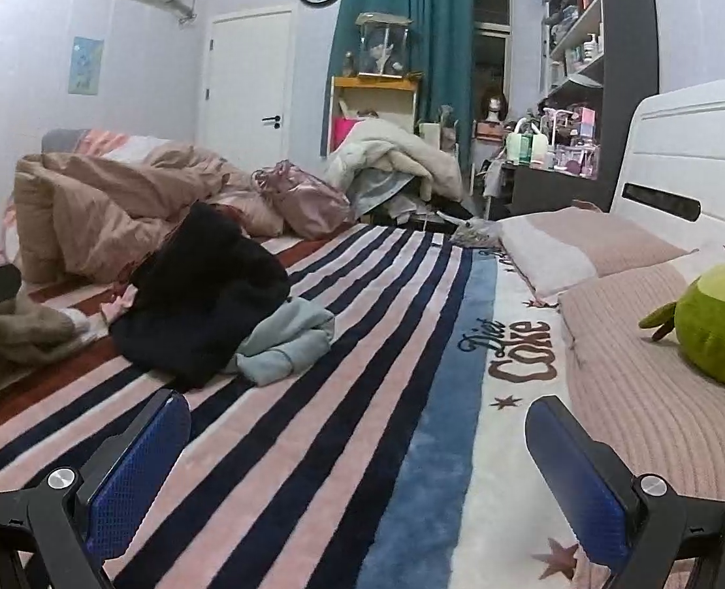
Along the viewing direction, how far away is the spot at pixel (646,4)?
3.2 feet
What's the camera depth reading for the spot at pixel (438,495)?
1.1 feet
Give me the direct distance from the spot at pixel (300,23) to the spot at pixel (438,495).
11.6 feet
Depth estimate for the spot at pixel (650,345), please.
1.4 feet
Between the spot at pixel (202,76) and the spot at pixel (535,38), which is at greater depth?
the spot at pixel (202,76)
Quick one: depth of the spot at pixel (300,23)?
9.2 feet
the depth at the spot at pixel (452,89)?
8.6 feet
